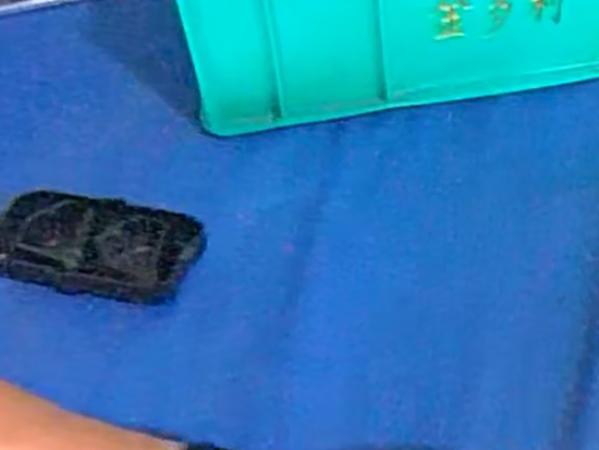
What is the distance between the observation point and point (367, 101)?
0.561 metres

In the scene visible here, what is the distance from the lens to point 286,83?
0.550m

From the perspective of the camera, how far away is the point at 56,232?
0.496m

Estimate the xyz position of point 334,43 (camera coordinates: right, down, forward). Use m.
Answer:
(0.022, -0.113, 0.536)

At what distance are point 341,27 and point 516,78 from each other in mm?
125

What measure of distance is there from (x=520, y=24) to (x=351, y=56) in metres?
0.110

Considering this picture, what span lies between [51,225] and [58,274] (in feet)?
0.089

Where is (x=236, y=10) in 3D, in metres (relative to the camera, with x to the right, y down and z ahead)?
(-0.036, -0.125, 0.510)

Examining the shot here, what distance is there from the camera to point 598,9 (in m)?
0.532

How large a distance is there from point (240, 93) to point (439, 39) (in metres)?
0.130

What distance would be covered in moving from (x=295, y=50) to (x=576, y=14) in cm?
18.2

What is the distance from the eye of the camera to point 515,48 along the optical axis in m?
0.547

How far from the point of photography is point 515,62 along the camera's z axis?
0.554 m

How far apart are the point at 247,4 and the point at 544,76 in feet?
0.665

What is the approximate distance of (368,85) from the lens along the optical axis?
21.83 inches

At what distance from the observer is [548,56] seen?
1.818ft

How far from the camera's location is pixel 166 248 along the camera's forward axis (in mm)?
481

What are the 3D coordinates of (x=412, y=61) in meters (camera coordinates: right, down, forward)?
(0.071, -0.104, 0.545)
